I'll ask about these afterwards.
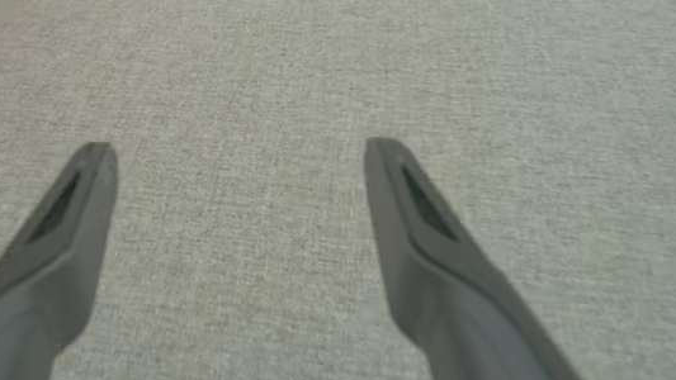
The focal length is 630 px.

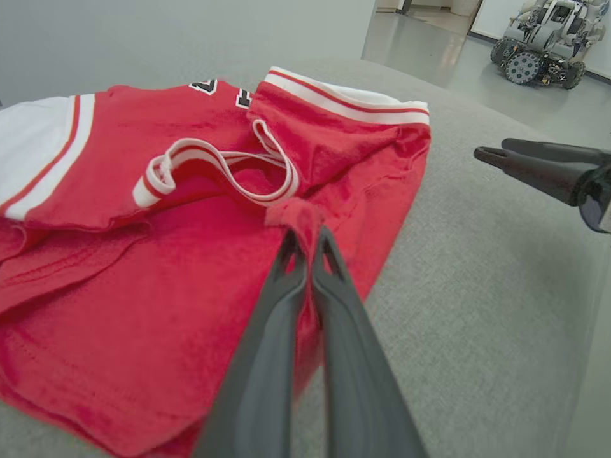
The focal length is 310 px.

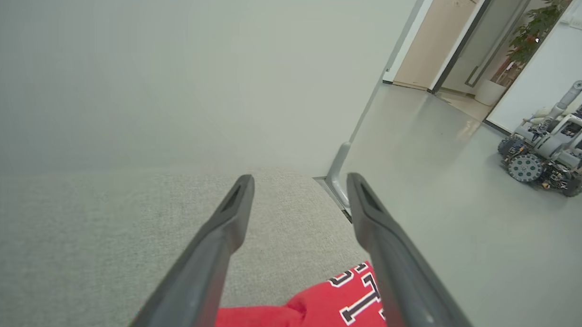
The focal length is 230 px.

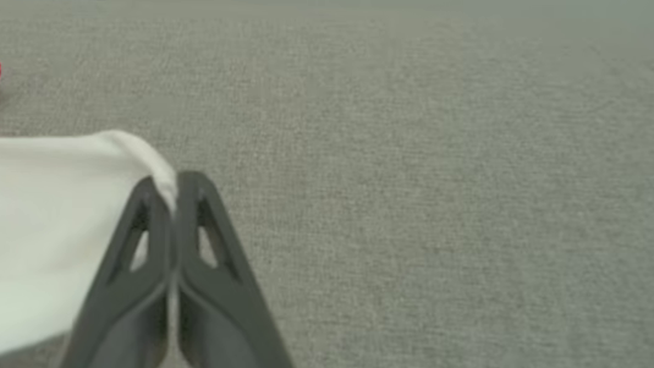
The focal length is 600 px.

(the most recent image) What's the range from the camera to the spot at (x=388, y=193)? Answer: The spot at (x=388, y=193) sits about 23.5 centimetres away.
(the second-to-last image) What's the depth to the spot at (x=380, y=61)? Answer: Looks like 64.7 centimetres.
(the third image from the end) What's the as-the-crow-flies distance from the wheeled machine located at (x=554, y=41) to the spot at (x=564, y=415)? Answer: About 293.2 centimetres, straight-line.
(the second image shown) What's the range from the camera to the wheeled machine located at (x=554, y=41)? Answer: It's about 213.2 centimetres away.
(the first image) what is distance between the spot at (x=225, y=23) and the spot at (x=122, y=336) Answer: Close to 15.0 centimetres.
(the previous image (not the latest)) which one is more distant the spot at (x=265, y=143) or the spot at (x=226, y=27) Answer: The spot at (x=265, y=143) is further.
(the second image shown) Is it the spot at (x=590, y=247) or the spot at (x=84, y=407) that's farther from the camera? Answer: The spot at (x=590, y=247) is farther.
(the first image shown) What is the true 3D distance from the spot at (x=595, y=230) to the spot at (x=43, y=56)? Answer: roughly 20.9 centimetres
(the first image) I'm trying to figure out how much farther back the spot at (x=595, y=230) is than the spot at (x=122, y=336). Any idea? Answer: My estimate is 3.3 centimetres.
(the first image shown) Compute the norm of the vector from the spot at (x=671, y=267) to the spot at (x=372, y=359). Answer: Around 8.6 centimetres.
